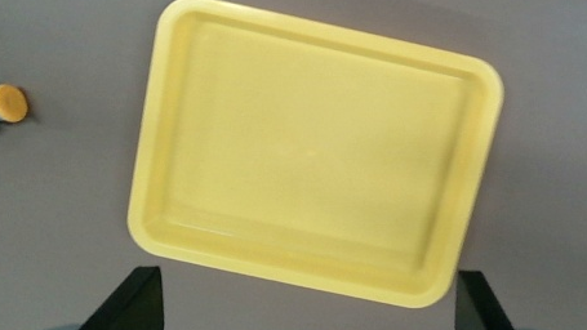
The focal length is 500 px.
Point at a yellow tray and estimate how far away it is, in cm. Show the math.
Pixel: (311, 151)
Opposite edges: (144, 118), (477, 190)
Size in pixels = sqrt((477 - 144)^2 + (190 - 118)^2) = 341 px
True size: about 33.2 cm
Distance from the camera = focal length * true size / size in pixels = 500 * 33.2 / 341 = 48.7 cm
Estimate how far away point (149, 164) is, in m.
0.489
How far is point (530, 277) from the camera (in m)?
0.536
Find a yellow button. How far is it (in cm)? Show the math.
Pixel: (10, 106)
Opposite edges: (2, 84), (15, 122)
Size in pixels = sqrt((15 - 2)^2 + (122 - 84)^2) = 40 px
True size: about 3.9 cm
Distance from the camera = focal length * true size / size in pixels = 500 * 3.9 / 40 = 48.8 cm
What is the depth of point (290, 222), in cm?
52.7
